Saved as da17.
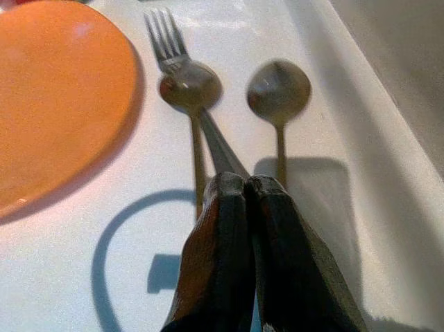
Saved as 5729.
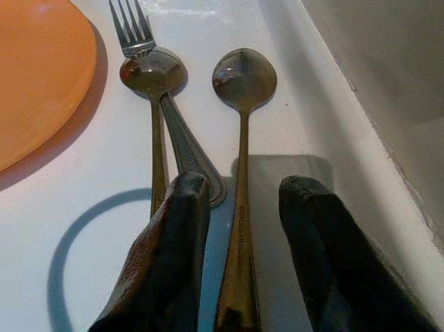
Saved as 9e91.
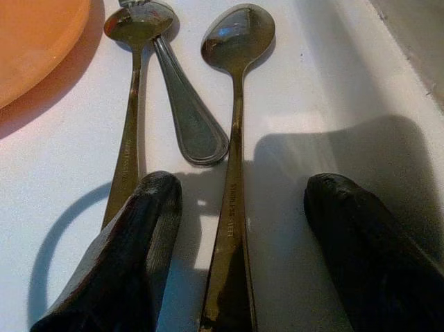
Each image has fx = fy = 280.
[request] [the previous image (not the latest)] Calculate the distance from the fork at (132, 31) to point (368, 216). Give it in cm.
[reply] 21.3 centimetres
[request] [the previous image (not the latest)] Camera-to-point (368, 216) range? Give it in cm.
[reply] 11.1 centimetres
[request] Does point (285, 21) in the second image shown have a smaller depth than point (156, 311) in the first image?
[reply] nope
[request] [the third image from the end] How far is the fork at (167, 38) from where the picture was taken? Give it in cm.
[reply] 24.6 centimetres
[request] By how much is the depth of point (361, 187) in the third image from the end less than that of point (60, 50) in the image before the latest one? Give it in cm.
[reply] 5.1 centimetres
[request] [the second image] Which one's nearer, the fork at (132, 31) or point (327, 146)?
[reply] point (327, 146)
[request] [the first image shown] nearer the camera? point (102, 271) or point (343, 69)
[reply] point (102, 271)
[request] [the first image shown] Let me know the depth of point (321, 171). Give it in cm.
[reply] 15.3 centimetres
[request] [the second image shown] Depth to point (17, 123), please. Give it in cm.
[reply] 15.5 centimetres
